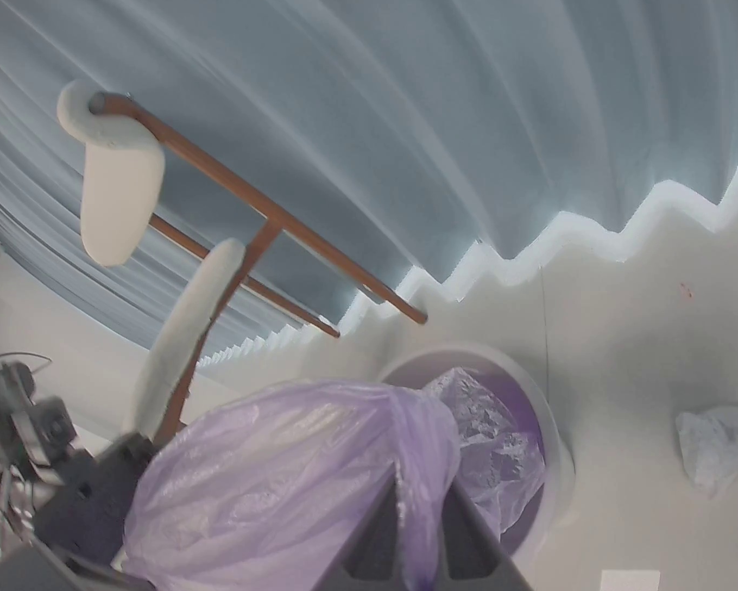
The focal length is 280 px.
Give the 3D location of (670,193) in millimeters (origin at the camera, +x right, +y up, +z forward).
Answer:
(563, 222, 340)

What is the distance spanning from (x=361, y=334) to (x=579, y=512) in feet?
2.22

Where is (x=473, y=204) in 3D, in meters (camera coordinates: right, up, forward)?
(0.173, 0.159, 0.452)

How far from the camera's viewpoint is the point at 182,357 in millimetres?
299

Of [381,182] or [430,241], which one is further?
[430,241]

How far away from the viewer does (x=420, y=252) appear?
1.966ft

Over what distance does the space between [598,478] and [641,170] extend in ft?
1.64

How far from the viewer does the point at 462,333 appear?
55.8cm

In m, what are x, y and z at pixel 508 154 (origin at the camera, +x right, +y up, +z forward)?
(0.218, 0.238, 0.406)

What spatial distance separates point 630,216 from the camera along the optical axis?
35.6 cm

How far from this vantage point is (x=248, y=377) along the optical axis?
132.1 cm

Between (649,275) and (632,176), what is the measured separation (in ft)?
0.55

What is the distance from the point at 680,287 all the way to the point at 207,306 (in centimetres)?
68.4

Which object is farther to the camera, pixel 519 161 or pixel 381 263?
pixel 381 263

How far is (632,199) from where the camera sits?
0.34 m

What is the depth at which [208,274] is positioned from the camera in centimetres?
37.2

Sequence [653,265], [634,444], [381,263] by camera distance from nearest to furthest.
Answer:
[634,444]
[653,265]
[381,263]

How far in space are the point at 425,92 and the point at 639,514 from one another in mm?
608

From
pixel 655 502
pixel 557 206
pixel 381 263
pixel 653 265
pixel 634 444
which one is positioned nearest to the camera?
pixel 655 502

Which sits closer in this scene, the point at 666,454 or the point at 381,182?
the point at 666,454

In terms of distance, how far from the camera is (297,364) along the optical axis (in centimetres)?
101.7

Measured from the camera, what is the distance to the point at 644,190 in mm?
346

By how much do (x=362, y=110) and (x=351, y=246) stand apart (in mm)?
324
